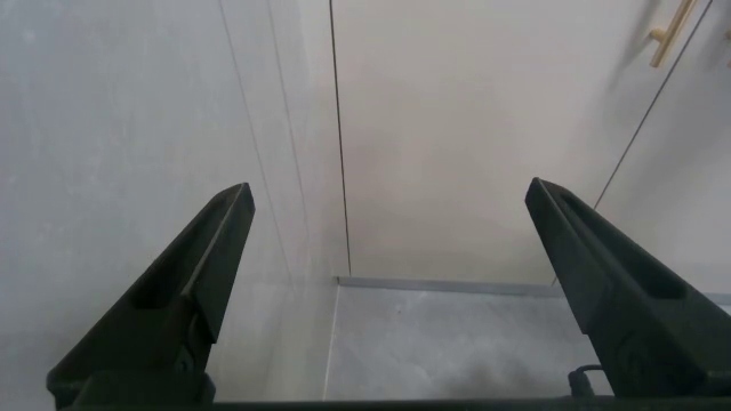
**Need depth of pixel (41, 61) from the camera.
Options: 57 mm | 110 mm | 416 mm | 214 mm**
110 mm

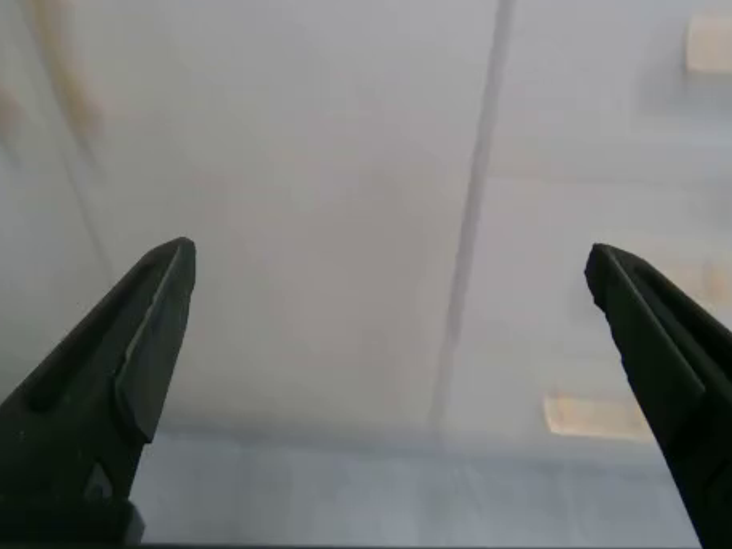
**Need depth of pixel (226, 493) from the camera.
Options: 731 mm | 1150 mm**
731 mm

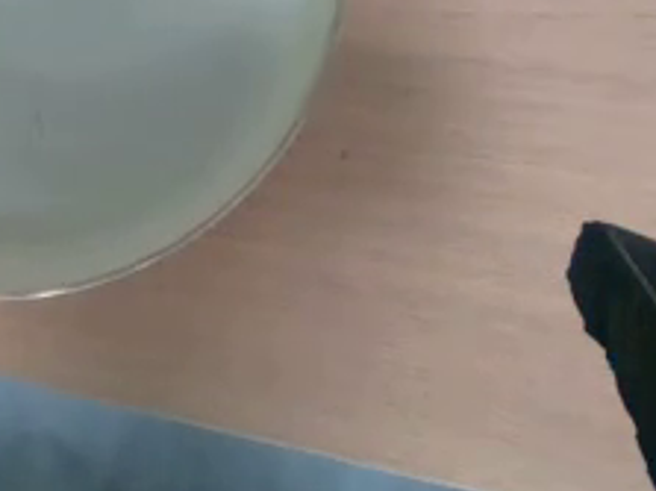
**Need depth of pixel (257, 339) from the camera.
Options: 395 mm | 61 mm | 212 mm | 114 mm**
212 mm

